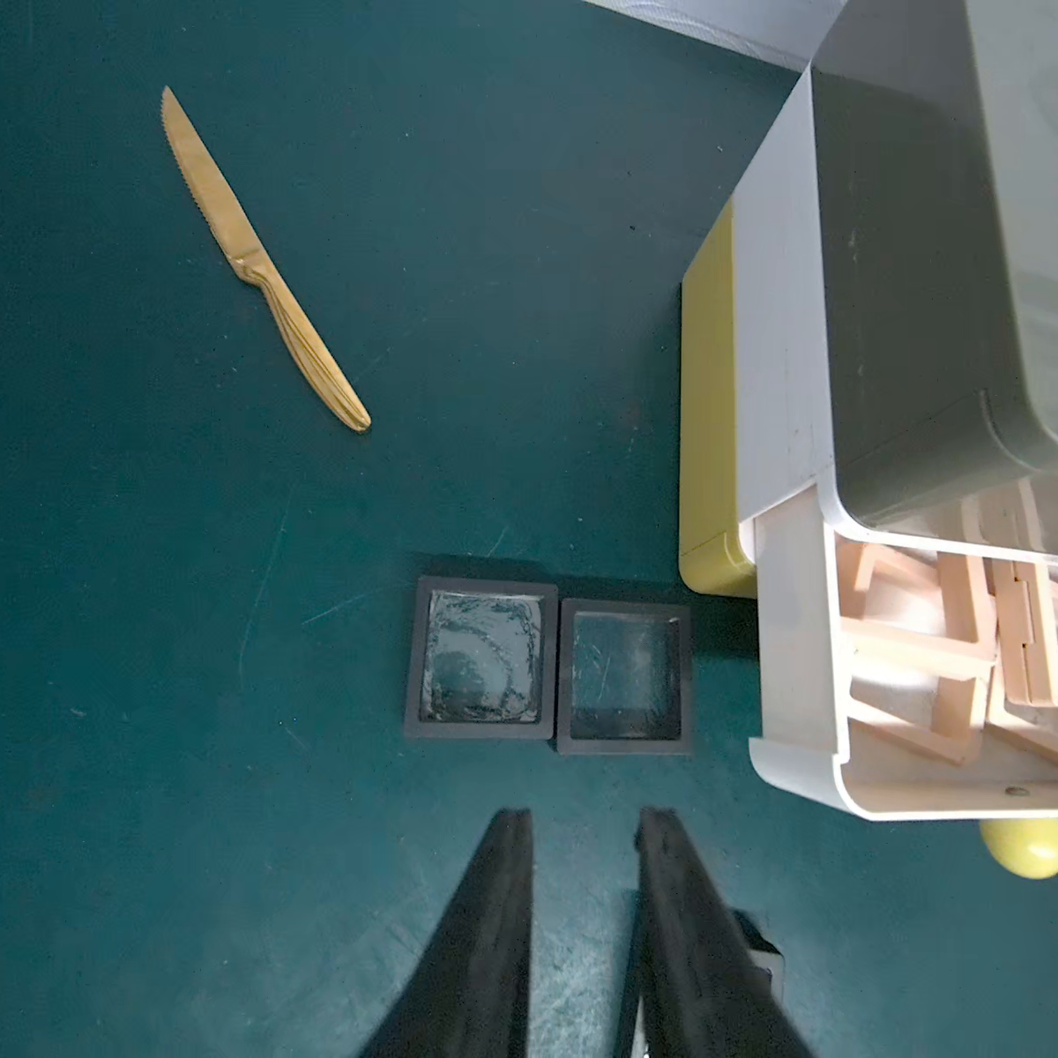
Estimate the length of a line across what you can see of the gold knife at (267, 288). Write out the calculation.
True size ≈ 20.6 cm
Edges: (161, 113), (354, 430)
Size in the image = sqrt((354 - 161)^2 + (430 - 113)^2) = 371 px
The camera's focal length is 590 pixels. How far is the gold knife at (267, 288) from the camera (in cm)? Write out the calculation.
Distance = focal length * true size / size in the image = 590 * 20.6 / 371 = 32.8 cm
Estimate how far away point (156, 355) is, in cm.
29.7
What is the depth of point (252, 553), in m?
0.28
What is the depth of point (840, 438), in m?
0.20
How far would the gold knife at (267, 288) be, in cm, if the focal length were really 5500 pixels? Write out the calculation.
Distance = focal length * true size / size in the image = 5500 * 20.6 / 371 = 305.4 cm
